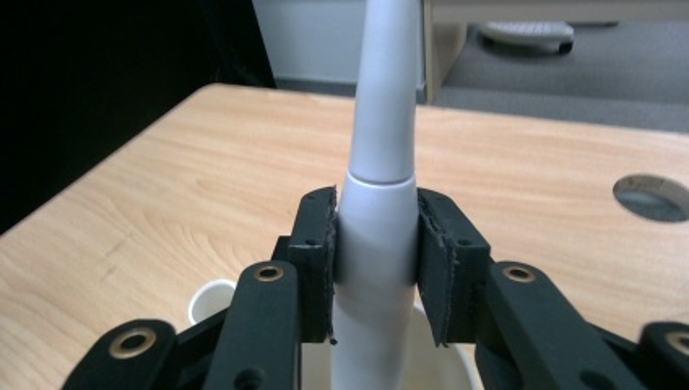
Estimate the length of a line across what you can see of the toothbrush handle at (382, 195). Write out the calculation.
Physical size: about 1.8 cm
Endpoints: (342, 193), (417, 197)
Size in the image = sqrt((417 - 342)^2 + (197 - 193)^2) = 75 px
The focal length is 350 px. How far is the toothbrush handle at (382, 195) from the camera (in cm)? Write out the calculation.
Distance from the camera = focal length * physical size / size in the image = 350 * 1.8 / 75 = 8.4 cm
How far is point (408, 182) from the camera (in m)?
0.09
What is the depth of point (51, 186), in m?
0.90
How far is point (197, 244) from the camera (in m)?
0.31
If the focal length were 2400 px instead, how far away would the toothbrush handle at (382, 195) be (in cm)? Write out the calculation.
Distance from the camera = focal length * physical size / size in the image = 2400 * 1.8 / 75 = 57.6 cm
